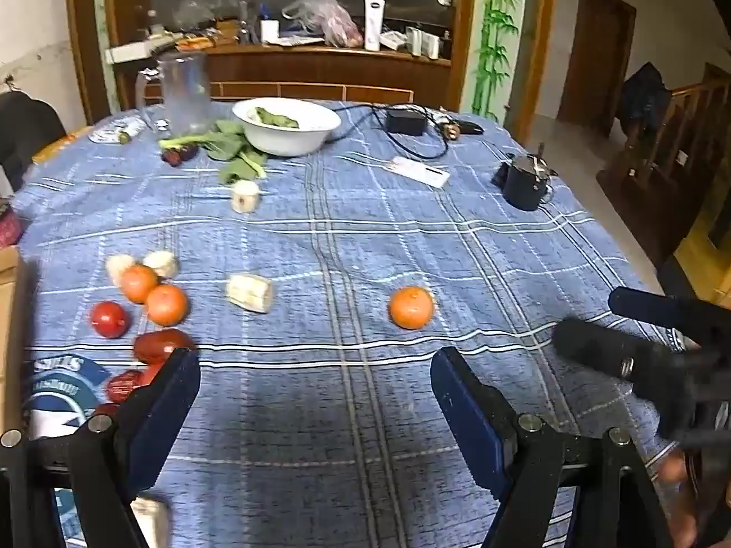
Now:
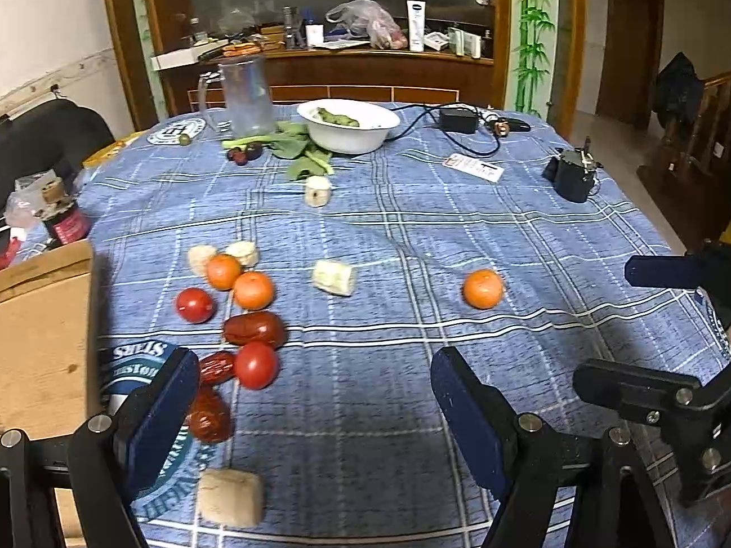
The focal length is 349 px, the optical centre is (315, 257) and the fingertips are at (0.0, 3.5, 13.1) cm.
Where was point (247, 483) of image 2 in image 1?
[148, 511]
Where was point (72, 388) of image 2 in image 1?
out of view
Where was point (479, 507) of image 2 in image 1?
[395, 546]
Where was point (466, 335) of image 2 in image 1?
[389, 359]
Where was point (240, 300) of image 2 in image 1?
[151, 315]
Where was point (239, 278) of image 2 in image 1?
[152, 292]
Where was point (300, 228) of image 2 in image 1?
[221, 237]
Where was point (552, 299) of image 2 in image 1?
[491, 319]
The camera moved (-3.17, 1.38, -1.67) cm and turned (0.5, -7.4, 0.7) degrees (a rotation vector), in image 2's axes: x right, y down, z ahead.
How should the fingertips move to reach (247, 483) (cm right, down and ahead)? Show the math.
Same point in image 1: (148, 511)
Lens distortion: too large to triangulate
Depth ≈ 15.3 cm
Right of the camera ≈ -3.6 cm
Down from the camera ≈ 11.9 cm
From the fingertips = (right, down, depth) − fingertips = (-3.6, 11.9, 15.3) − (0.0, 3.5, 13.1) = (-3.6, 8.4, 2.2) cm
Is that point where the fingertips would close? no
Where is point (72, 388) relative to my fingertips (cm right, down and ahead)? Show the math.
Same point in image 1: out of view, so can't triangulate
Depth ≈ 21.7 cm
Right of the camera ≈ -19.7 cm
Down from the camera ≈ 10.6 cm
From the fingertips = (right, down, depth) − fingertips = (-19.7, 10.6, 21.7) − (0.0, 3.5, 13.1) = (-19.7, 7.1, 8.6) cm
Is that point where the fingertips would close? no
